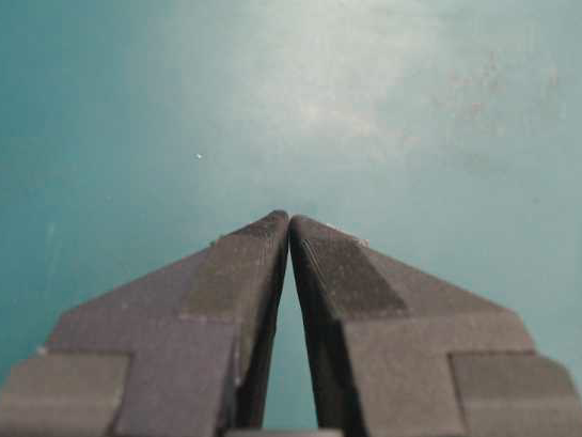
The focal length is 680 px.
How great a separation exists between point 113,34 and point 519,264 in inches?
6.95

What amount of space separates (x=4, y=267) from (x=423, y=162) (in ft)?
0.47

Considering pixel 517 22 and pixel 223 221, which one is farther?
pixel 517 22

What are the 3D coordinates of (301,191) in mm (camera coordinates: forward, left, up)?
(230, -4, 9)

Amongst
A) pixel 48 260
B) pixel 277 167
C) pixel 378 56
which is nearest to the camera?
pixel 48 260

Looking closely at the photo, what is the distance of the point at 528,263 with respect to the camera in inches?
8.34

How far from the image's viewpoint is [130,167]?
23.3 cm

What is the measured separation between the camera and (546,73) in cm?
26.7

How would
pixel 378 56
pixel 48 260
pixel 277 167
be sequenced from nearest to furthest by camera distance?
pixel 48 260 → pixel 277 167 → pixel 378 56

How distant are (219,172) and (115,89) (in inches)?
2.22

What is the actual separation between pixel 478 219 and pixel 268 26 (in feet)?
0.39

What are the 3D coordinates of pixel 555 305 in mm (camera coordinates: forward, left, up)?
(204, -79, -26)

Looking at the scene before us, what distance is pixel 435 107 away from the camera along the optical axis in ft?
0.83

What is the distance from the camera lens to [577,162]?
239mm

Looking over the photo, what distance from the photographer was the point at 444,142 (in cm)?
24.1

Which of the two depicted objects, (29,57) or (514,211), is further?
(29,57)

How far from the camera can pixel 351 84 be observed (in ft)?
0.85

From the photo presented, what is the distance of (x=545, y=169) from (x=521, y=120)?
2.5 centimetres

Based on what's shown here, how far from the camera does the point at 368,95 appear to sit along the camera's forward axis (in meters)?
0.26

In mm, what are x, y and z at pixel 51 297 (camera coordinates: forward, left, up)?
(205, 73, -24)

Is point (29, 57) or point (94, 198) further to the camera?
point (29, 57)

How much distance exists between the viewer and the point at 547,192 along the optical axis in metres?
0.23
